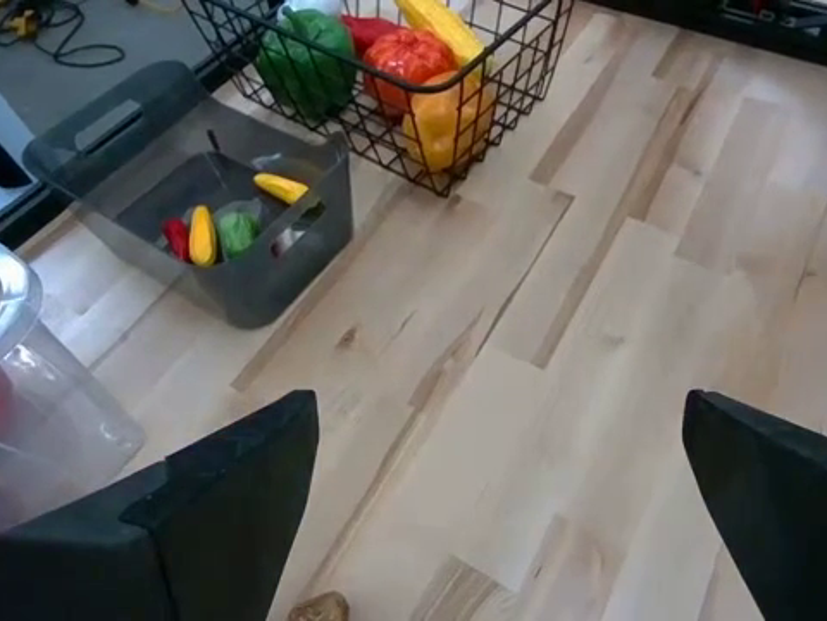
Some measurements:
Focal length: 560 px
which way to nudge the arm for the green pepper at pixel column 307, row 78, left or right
left

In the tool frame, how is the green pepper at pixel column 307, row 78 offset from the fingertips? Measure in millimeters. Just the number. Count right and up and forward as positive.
[-132, 83, 400]

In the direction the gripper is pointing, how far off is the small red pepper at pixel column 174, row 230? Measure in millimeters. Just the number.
319

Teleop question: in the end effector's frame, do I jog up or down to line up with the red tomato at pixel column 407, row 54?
up

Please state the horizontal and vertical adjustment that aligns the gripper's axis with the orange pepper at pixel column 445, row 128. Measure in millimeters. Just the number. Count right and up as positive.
[-17, 44]

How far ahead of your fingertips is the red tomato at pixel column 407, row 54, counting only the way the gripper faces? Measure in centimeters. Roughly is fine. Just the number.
41

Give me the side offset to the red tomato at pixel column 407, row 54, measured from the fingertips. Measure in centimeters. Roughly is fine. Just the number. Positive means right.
-5

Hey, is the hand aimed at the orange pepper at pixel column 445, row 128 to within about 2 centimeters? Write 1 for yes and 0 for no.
0

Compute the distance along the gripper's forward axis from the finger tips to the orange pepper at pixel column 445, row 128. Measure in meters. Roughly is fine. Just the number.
0.34

